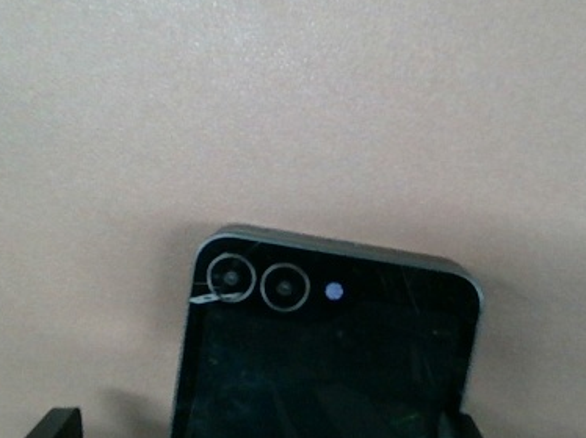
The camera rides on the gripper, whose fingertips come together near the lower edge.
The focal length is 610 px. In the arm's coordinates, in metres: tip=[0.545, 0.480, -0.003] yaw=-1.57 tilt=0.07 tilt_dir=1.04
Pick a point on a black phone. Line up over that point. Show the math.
Black phone: pixel (318, 415)
Where the gripper would land: (266, 426)
Gap right in the image: about 0.015 m
Gap up in the image: about 0.008 m
Image right, in the arm's axes = (cos(yaw), sin(yaw)) = (cos(-1.57), sin(-1.57)) = (0.001, -1.000)
Image up, in the arm's axes = (-sin(yaw), cos(yaw)) = (1.000, 0.001)
Move = gap right * image right + gap up * image up = 0.015 * (0.001, -1.000) + 0.008 * (1.000, 0.001) = (0.008, -0.015) m
Target = tip + move = (0.545, 0.480) + (0.008, -0.015) = (0.553, 0.465) m
Distance to move = sqrt(0.008^2 + (-0.015)^2) = 0.017 m
Lined up already (within 0.02 m)? 0.017 < 0.02, so yes
